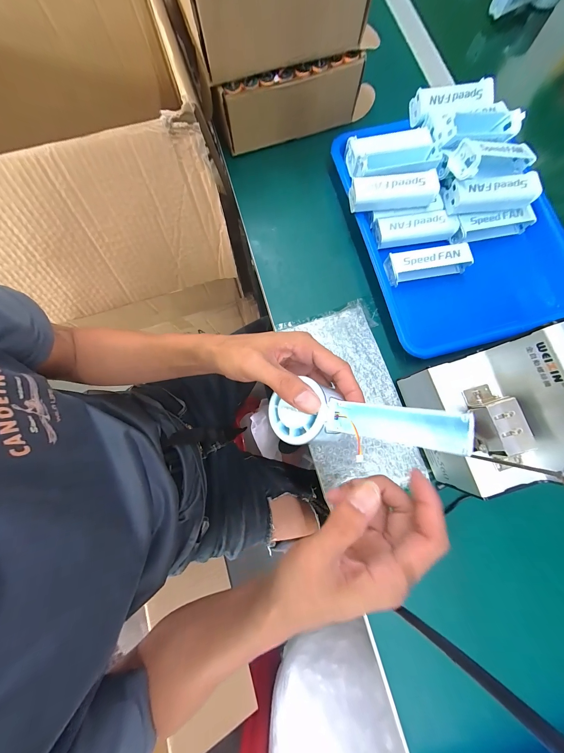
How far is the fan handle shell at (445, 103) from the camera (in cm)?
34.8
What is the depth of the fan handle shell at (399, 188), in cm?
32.8
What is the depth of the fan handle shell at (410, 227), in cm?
34.4
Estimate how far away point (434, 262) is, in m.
0.324
